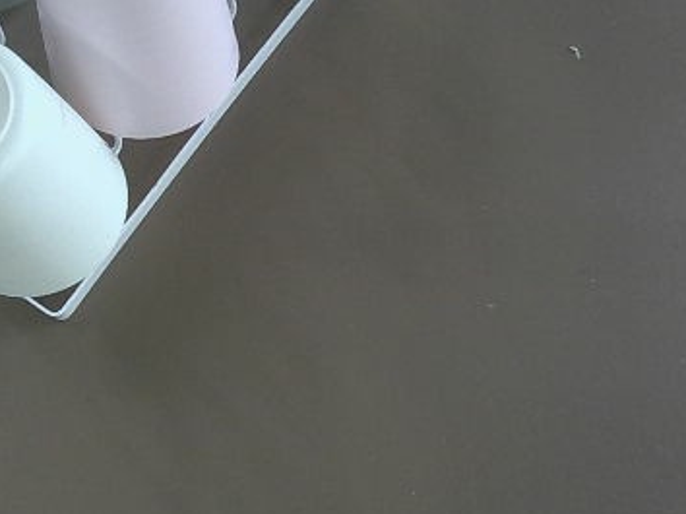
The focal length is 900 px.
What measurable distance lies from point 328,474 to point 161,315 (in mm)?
108

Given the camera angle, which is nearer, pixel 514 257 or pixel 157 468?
pixel 157 468

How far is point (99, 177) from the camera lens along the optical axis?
1.062 ft

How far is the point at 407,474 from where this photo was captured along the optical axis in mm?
419

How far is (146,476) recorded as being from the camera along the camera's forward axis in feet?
1.346

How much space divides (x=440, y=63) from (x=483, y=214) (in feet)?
0.264

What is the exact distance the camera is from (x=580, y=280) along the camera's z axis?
0.443 meters

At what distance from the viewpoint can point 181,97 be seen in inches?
13.19

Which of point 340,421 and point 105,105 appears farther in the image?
point 340,421

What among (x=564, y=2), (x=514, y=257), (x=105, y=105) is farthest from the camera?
(x=564, y=2)

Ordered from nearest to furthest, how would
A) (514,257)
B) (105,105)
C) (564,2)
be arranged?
(105,105) < (514,257) < (564,2)

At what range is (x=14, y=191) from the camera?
281mm

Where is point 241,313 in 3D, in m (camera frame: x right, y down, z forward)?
(-0.049, 0.027, 0.428)

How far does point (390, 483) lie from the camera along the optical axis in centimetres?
41.7

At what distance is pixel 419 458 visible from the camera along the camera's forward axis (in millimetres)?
421

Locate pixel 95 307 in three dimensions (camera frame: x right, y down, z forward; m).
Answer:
(-0.117, 0.024, 0.424)

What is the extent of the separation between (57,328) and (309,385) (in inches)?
4.80

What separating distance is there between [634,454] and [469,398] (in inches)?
3.21

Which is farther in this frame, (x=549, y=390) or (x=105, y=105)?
(x=549, y=390)

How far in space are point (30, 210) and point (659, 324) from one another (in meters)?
0.300

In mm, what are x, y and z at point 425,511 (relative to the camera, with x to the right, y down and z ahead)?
(38, 118, 416)

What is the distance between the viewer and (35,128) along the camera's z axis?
0.280 metres

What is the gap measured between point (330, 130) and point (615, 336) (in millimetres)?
171
